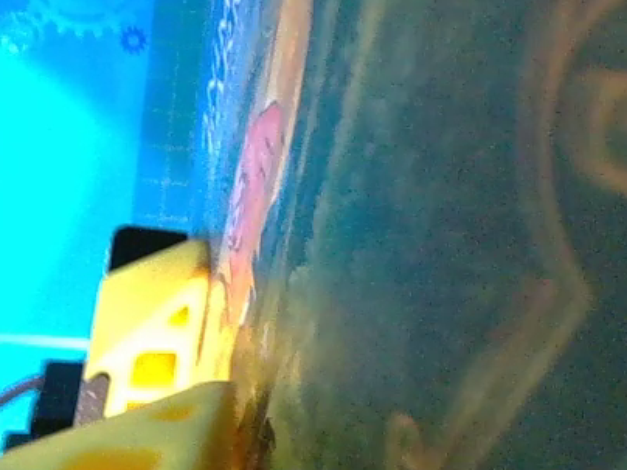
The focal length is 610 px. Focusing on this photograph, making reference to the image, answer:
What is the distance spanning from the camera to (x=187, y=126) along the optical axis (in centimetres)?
64.3

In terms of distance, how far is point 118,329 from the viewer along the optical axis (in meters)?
0.143

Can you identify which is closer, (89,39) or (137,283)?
(137,283)

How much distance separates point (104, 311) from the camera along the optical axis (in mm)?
150

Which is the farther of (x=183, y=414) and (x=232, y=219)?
(x=232, y=219)

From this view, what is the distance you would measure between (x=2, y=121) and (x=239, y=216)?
61.0 centimetres

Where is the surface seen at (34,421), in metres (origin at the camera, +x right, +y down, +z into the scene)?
(-0.081, 0.054, 0.183)

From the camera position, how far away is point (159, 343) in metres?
0.144

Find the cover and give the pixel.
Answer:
[481, 211]

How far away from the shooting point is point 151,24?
635 mm

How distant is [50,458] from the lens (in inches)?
2.79

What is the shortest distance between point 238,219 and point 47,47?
60.9 centimetres

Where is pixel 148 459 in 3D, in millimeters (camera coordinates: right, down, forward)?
(-19, 26, 72)

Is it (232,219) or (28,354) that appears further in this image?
(28,354)

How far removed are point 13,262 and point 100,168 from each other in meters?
0.132

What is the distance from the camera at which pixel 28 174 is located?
634mm

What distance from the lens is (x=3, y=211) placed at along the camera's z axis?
2.082ft
